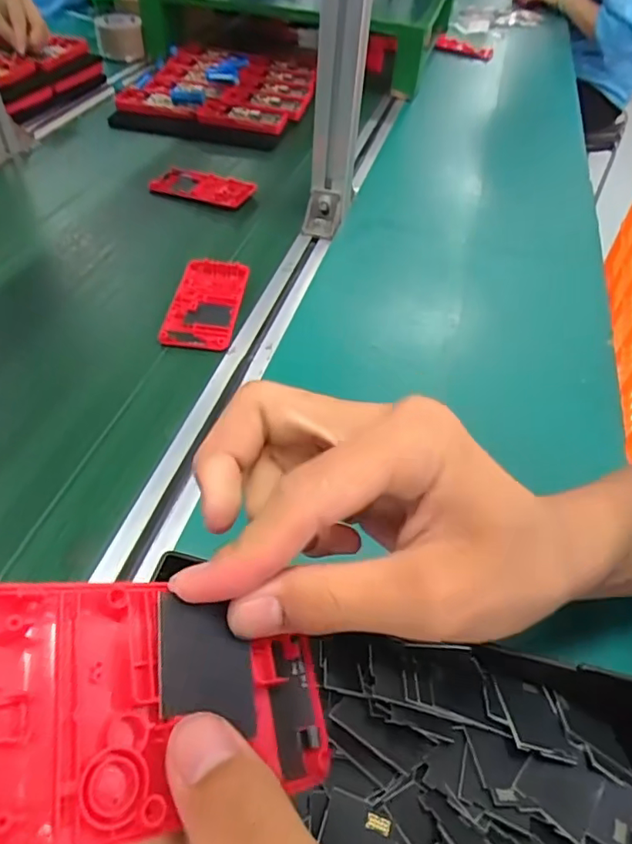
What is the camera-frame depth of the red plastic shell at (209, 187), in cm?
65.8
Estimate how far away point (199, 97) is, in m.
0.85
